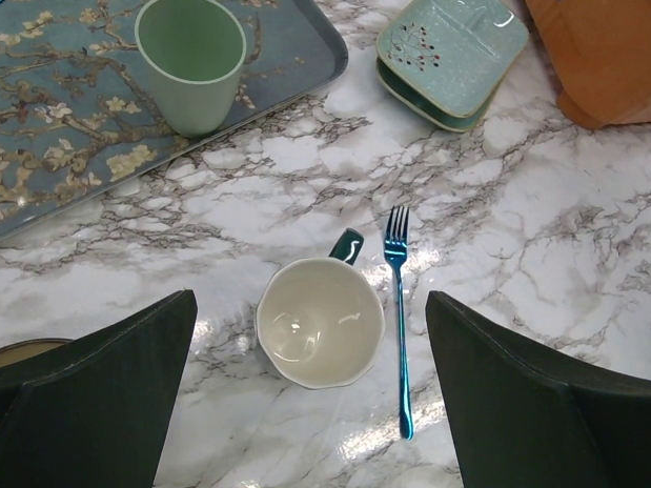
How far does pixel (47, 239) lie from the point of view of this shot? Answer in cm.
Approx. 33.8 centimeters.
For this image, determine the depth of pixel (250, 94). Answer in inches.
Approx. 16.6 inches.
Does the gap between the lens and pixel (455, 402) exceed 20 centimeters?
No.
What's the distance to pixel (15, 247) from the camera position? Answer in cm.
Approx. 33.0 centimeters.
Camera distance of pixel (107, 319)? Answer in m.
Approx. 0.331 meters.
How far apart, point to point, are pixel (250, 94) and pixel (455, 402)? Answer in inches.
Approx. 15.0 inches.
